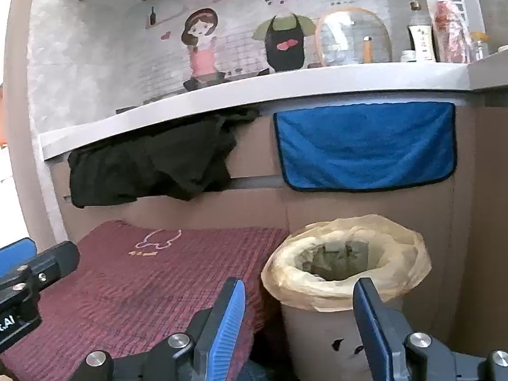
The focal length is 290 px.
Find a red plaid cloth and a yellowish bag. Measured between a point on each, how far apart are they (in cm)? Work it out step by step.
Red plaid cloth: pixel (139, 284), depth ≈ 46.6 cm
Yellowish bag: pixel (397, 263), depth ≈ 44.2 cm
Gap in the image plane ≈ 45.7 cm
Depth gap = 46.6 − 44.2 = 2.4 cm
Straight-line distance = √(gap in the image plane² + depth gap²) = √(45.7² + 2.4²) = 45.8 cm
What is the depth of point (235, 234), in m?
0.65
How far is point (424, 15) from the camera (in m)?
0.67
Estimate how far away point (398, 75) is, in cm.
47.3
